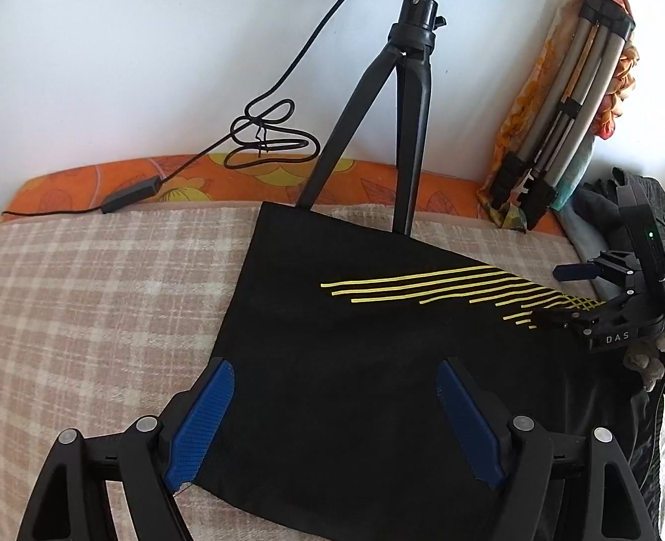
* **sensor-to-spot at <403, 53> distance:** 16 cm
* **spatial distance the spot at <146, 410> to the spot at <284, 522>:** 10 cm
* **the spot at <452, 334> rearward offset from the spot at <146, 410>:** 6 cm
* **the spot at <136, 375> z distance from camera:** 16 cm
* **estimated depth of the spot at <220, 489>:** 13 cm
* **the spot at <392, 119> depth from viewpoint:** 28 cm
